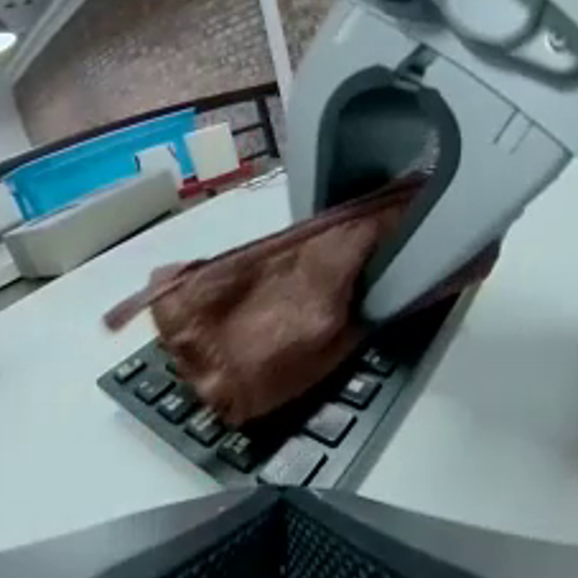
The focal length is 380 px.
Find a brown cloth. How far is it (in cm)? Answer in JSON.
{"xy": [258, 322], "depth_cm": 12.5}
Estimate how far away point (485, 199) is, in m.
0.105
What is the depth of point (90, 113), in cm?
383.6
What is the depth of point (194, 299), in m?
0.122
